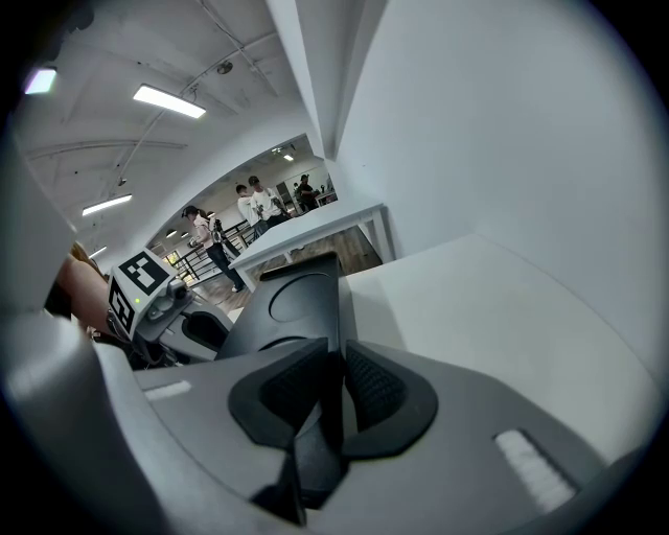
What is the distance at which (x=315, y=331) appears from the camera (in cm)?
12.9

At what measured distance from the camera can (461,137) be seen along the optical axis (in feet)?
0.63

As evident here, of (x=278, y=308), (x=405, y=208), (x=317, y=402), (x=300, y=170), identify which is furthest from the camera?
(x=300, y=170)

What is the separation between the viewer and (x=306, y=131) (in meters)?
2.49

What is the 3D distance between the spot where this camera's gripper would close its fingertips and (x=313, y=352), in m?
0.02

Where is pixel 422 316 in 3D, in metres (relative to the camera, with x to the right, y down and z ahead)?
(0.110, 0.067, 0.183)

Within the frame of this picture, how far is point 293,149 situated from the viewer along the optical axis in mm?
3624

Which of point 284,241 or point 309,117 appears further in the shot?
point 309,117

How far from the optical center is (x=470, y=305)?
0.16 m

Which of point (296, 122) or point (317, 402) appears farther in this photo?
point (296, 122)

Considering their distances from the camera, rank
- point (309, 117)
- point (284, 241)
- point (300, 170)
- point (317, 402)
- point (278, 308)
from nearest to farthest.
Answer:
point (317, 402) < point (278, 308) < point (284, 241) < point (309, 117) < point (300, 170)

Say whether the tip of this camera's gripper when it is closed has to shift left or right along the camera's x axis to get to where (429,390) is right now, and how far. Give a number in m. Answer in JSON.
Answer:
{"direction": "right", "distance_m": 0.045}

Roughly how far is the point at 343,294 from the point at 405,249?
67.5cm

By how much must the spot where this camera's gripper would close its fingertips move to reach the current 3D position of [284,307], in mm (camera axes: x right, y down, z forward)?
(-49, -6, 53)

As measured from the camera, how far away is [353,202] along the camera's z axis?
1.08 meters

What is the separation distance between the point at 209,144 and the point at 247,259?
3.73m

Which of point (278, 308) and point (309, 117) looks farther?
point (309, 117)

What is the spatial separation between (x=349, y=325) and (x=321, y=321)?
33 mm

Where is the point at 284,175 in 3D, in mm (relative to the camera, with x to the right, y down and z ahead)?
(-1472, -2498, 3975)

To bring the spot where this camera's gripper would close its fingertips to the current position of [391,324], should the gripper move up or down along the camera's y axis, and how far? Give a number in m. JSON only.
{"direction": "down", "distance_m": 0.026}

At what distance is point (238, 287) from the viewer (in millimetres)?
2544

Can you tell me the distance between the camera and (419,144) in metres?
0.33

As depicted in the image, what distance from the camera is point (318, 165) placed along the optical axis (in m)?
3.92

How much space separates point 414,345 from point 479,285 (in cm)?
13.1

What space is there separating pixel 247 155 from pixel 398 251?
3571mm

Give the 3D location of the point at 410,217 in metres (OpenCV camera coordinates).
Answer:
(0.288, -0.181, 0.577)

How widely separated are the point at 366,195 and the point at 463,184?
0.97m
